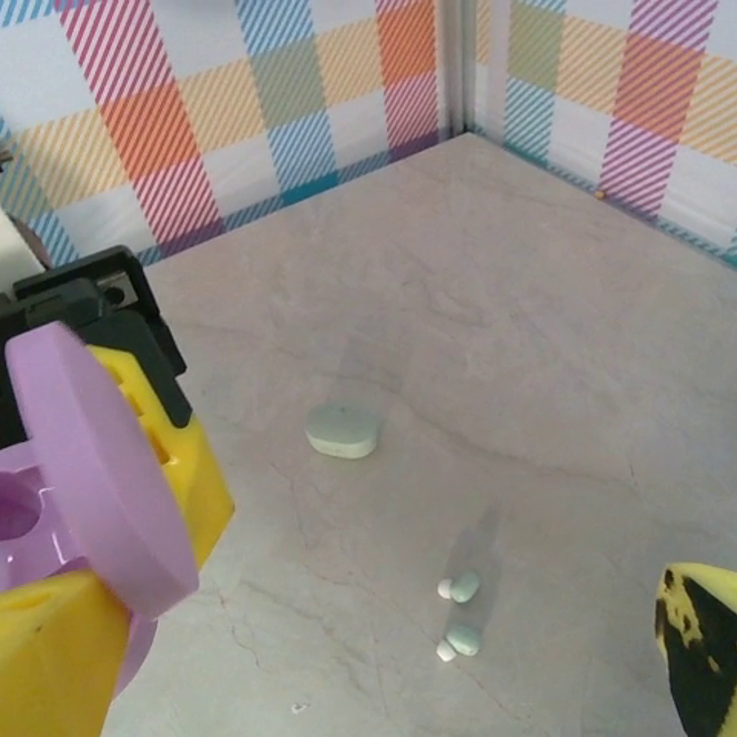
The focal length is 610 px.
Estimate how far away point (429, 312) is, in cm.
59.3
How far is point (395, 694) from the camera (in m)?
0.360
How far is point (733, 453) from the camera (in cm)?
44.9
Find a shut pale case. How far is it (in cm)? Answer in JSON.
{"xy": [343, 435], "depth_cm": 47.0}
